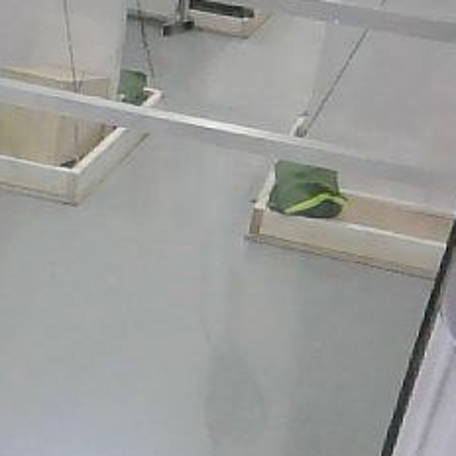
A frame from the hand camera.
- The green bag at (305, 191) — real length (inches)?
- Estimated 1.5 in.
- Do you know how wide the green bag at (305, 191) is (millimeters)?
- Looks like 25 mm.
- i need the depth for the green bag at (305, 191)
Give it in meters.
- It's roughly 0.495 m from the lens.
